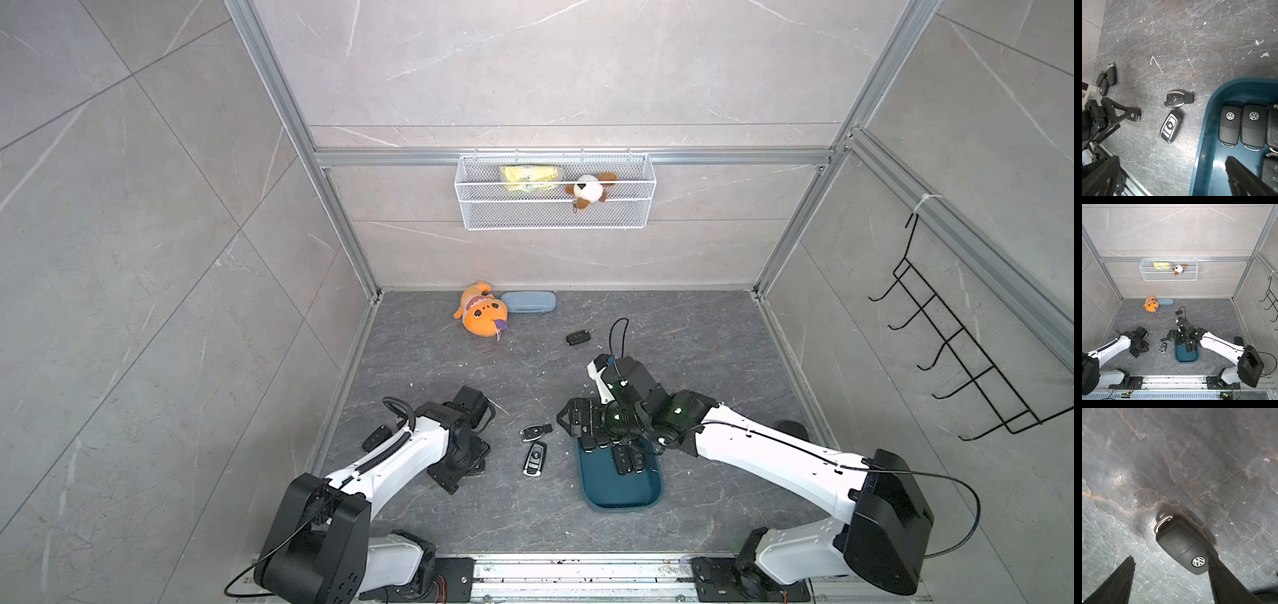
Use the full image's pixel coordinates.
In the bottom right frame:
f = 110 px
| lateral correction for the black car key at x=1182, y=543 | right: 0.4 in |
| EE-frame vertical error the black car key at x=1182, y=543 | up: 0.5 in |
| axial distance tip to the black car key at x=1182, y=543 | 0.4 in |
